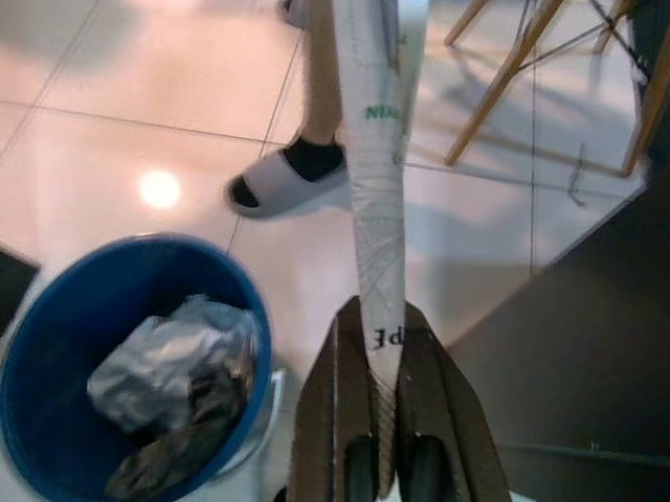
Okay, the spot at 46,321 versus the long white strip at 377,157: which one's closer to the camera?
long white strip at 377,157

The spot at 124,472 vs the spot at 331,407, which is nearer the lens?
spot at 331,407

Work out how far the spot at 285,72 is from the camera's viewpoint. (in cm) Leave out the unit.
105.8

What's the camera depth reading for the spot at 125,114? (in cm) Leave out the unit.
101.1

the depth at the spot at 218,413? (in cm) Leave out the unit.
50.1

